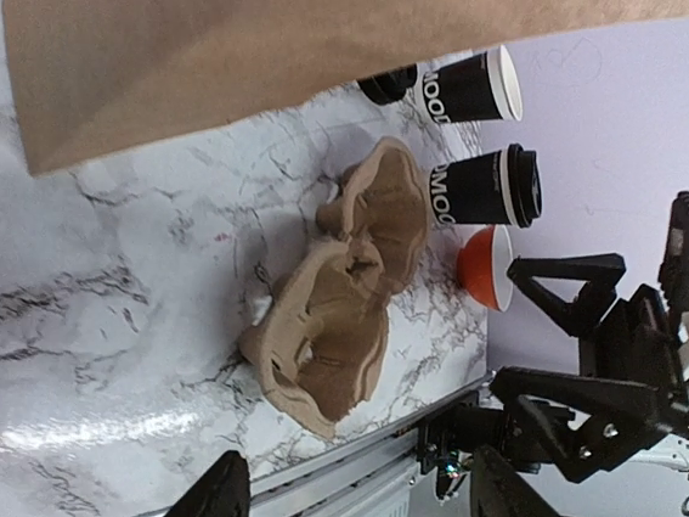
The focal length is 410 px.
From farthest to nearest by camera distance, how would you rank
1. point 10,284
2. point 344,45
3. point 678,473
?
point 678,473 > point 10,284 > point 344,45

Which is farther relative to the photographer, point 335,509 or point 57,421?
point 335,509

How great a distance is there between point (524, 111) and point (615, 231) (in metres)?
0.281

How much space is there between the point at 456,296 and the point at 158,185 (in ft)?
1.349

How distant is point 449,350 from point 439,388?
51 mm

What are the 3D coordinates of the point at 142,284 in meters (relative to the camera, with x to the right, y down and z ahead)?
(-0.096, 0.012, 0.179)

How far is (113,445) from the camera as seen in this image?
15.6 centimetres

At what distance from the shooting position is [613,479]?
522 mm

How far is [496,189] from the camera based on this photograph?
14.79 inches

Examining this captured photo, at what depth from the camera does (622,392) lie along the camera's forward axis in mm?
148

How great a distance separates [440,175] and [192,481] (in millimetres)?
359

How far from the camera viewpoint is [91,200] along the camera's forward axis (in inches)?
6.21

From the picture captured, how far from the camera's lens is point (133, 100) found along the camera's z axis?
91mm

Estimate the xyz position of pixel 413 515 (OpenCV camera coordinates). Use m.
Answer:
(0.078, 0.296, 0.406)

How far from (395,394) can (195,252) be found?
24.7cm

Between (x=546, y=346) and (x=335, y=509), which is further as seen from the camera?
(x=546, y=346)

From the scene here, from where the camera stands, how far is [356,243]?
0.260 meters

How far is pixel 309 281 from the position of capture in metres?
0.211

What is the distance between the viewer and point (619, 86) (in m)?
0.587

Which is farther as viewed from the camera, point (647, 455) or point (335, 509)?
point (647, 455)

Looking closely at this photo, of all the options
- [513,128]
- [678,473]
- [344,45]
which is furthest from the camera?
[513,128]

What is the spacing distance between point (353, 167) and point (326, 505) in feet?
0.892

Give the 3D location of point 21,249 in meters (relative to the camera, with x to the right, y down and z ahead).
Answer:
(-0.130, -0.003, 0.130)
